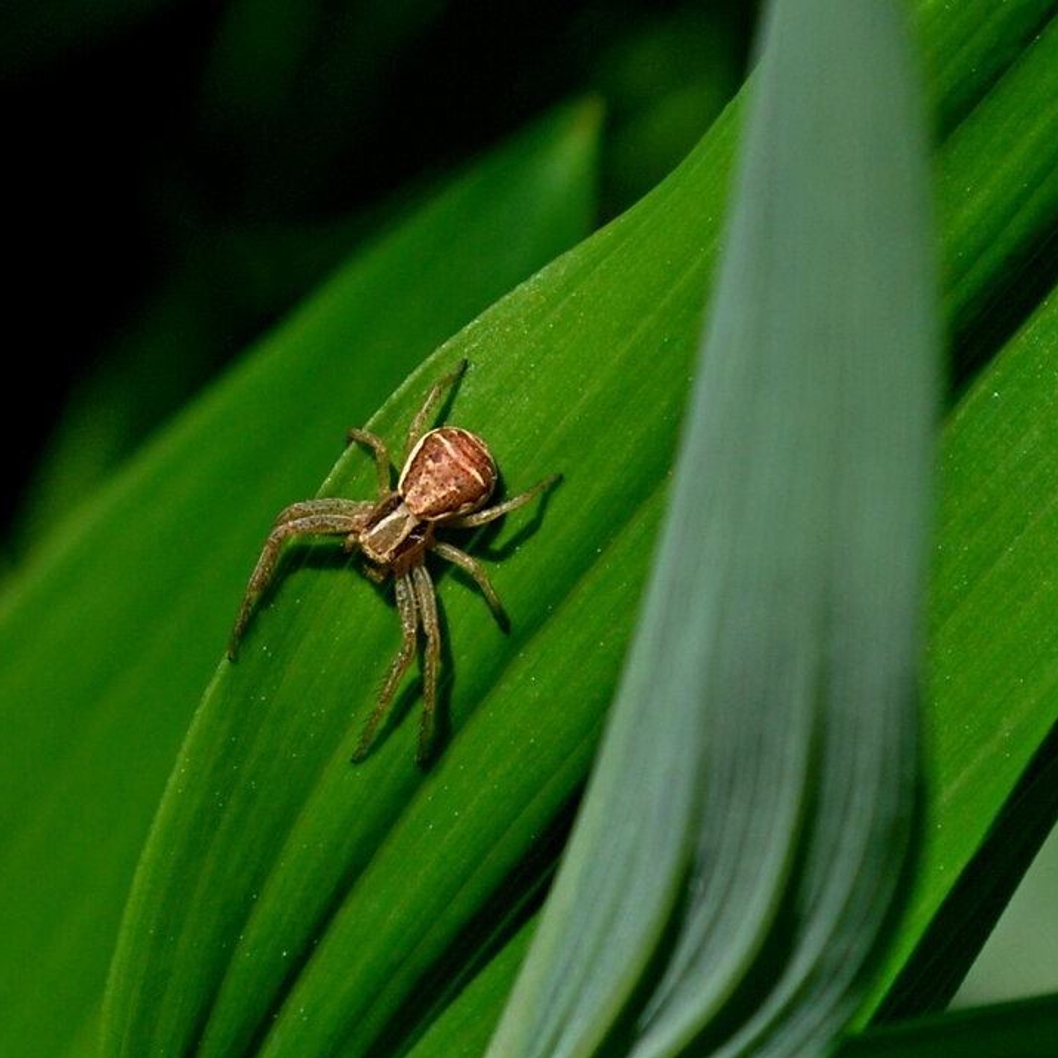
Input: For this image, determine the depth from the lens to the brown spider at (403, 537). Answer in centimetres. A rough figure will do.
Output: 8 cm
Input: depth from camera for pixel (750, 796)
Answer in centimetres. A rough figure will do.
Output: 5 cm
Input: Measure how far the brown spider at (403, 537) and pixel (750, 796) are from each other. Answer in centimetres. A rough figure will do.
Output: 3 cm
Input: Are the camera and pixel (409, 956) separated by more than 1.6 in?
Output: yep
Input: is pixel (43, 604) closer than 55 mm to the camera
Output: nope
